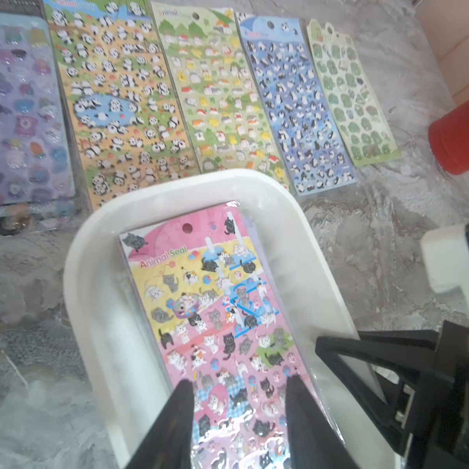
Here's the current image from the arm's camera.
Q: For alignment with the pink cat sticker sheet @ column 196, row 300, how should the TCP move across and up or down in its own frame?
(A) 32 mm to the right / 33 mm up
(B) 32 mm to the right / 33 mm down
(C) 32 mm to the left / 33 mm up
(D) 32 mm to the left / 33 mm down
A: D
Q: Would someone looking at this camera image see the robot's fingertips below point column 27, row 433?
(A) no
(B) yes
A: A
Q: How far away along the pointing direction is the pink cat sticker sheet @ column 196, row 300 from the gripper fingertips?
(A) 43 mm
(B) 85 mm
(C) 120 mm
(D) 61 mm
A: B
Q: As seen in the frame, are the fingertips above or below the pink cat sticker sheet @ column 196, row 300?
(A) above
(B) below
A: B
